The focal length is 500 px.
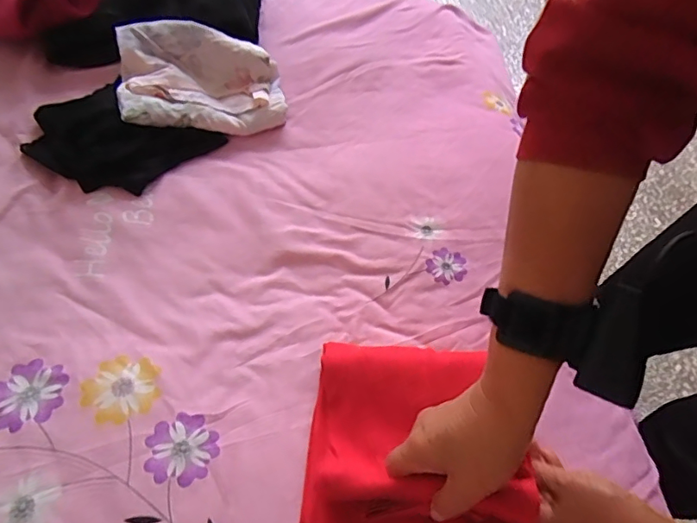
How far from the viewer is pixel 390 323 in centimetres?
54.5

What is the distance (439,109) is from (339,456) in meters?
0.508

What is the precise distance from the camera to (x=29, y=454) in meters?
0.421

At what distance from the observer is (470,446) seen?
13.71 inches

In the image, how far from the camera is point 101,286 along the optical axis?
53.7 centimetres

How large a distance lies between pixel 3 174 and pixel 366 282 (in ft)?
1.515

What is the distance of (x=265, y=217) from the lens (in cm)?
60.1

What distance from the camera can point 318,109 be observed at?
28.30 inches

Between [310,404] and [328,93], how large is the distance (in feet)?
1.517

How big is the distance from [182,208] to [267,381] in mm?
248

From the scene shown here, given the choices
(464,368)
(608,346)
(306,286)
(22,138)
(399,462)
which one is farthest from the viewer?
(22,138)

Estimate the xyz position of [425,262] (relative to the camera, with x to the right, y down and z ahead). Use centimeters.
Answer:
(9.0, 0.1, 58.0)

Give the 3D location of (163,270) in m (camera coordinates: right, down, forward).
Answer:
(-0.211, 0.010, 0.559)

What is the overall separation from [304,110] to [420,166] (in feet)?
0.637

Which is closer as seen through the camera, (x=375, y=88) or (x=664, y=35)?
(x=664, y=35)

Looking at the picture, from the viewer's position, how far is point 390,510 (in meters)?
0.390

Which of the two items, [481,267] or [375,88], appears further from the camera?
[375,88]

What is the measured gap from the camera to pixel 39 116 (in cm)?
62.4

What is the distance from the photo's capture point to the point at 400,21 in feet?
2.697

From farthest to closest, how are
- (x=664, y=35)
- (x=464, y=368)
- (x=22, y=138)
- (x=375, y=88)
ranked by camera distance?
(x=375, y=88), (x=22, y=138), (x=464, y=368), (x=664, y=35)

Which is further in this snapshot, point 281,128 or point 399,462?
point 281,128

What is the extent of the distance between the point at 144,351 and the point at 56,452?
11.2cm

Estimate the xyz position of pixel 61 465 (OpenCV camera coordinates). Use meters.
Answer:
(-0.244, 0.174, 0.417)
